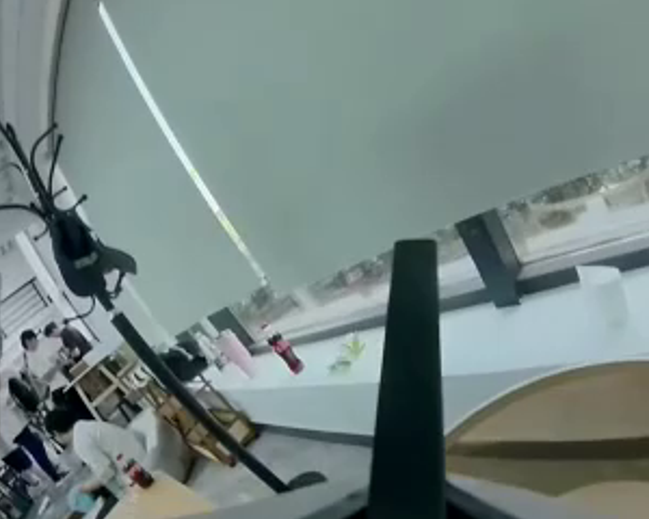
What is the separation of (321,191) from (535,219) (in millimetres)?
652

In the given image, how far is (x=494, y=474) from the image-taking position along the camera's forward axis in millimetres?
438

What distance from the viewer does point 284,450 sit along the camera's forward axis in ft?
5.427

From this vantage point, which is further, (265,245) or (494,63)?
(265,245)

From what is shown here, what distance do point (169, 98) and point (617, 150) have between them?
1.430 metres

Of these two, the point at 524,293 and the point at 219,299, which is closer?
the point at 524,293

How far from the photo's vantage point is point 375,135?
0.791 meters

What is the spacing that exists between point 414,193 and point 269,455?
1666mm

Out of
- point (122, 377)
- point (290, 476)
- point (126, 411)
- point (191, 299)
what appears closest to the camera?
point (290, 476)

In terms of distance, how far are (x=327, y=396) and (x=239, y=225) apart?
2.421 feet

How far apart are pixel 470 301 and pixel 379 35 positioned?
2.551ft

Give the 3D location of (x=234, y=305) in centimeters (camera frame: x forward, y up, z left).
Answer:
(209.5, -28.4, 57.3)

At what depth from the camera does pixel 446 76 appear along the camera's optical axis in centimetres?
62.4

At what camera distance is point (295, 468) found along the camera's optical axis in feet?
4.821

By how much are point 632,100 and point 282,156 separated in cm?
90.0

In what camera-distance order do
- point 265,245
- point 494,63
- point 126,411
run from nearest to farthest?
point 494,63, point 265,245, point 126,411

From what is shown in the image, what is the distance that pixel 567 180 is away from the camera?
554 mm

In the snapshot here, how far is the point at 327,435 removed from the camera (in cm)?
147.3

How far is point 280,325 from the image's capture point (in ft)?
6.215

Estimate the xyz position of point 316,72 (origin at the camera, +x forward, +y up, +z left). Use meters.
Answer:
(0.807, 0.476, 0.036)

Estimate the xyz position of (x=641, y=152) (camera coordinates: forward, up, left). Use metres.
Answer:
(0.431, 0.235, -0.581)

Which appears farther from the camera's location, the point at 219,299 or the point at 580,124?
the point at 219,299

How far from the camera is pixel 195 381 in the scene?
2166 millimetres
